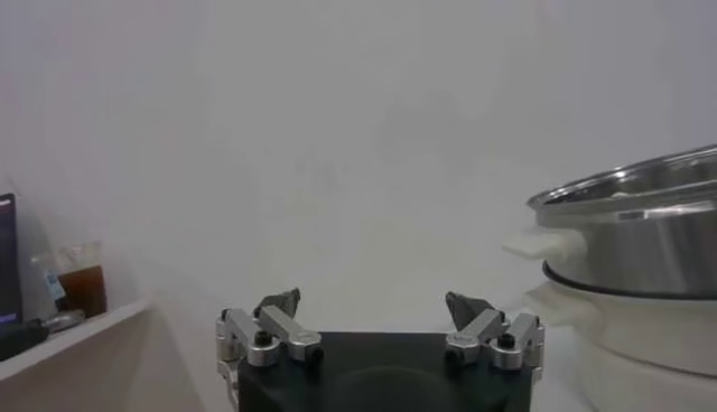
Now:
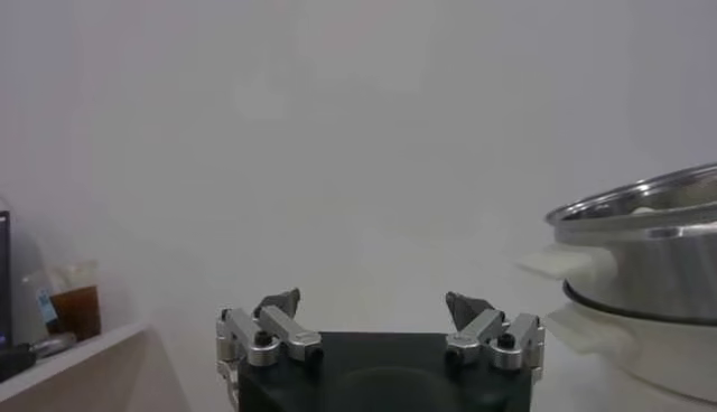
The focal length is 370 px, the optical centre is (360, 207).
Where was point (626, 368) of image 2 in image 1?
[596, 340]
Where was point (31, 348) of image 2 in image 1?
[43, 324]
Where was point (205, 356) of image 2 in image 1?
[207, 333]
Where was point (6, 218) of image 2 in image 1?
[10, 201]
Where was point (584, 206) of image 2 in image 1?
[565, 191]
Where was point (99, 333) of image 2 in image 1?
[105, 310]
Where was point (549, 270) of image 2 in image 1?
[527, 250]
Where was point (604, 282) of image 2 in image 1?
[575, 261]
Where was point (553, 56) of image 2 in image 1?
[546, 43]
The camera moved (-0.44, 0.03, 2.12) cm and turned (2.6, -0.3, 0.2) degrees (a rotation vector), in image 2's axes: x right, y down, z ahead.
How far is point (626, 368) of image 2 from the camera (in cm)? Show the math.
In image 1: (596, 340)
Lens distortion: small
Without the rotation = (596, 340) rotated by (-2.6, 0.3, -0.2) degrees = (603, 359)
Parallax in x = 603 − 626 = -23 px
Pixels from centre = 603 − 360 = 243 px
Depth = (focal length × move right − pixels from centre × move ahead) / parallax = (370 × (-0.44) − 243 × 2.12) / (-23) = (-162.8 − 515.16) / (-23) = -677.96 / (-23) = 29.5 cm
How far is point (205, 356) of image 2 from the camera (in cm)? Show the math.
In image 1: (207, 333)
Lens distortion: small
Without the rotation = (207, 333) rotated by (-2.6, 0.3, -0.2) degrees = (207, 352)
Parallax in y = 352 − 356 = -4 px, too small to triangulate
Depth ≈ 64.6 cm
